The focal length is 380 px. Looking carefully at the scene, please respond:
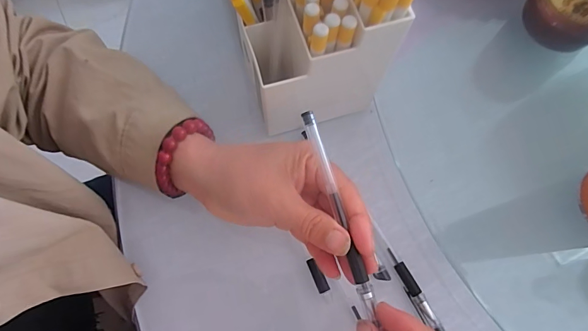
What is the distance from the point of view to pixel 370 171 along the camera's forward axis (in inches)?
13.73

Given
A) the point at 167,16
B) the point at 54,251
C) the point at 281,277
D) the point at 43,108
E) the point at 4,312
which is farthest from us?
the point at 281,277

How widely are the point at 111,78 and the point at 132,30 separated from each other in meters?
0.119

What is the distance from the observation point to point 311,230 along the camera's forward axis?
0.775 ft

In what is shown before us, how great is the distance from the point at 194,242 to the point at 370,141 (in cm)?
45.3

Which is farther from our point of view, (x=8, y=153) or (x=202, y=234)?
(x=202, y=234)

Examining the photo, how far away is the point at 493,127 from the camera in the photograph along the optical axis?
48.4cm

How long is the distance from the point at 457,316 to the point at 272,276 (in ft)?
1.333

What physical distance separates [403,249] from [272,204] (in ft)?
0.485

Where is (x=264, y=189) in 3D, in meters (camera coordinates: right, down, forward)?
(-0.019, 0.015, 0.241)

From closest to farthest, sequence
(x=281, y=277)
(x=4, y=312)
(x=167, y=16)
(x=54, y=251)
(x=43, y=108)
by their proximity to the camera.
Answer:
(x=4, y=312) → (x=54, y=251) → (x=43, y=108) → (x=167, y=16) → (x=281, y=277)

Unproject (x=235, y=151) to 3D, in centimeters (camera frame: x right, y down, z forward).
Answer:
(-4.0, -0.9, 26.0)

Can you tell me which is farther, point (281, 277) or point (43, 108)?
point (281, 277)

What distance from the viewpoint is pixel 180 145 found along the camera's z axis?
0.265 meters

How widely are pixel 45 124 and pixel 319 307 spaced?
491 mm

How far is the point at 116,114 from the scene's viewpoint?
277 mm

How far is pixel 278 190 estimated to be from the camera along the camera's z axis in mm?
241

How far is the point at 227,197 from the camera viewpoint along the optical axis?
24.5 centimetres

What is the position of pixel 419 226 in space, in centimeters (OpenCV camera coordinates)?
(11.1, 5.4, 33.6)

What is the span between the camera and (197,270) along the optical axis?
685 millimetres

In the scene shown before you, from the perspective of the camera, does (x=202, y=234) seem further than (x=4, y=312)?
Yes

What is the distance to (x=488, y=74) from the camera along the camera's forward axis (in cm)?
45.6

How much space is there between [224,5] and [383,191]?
0.824 feet
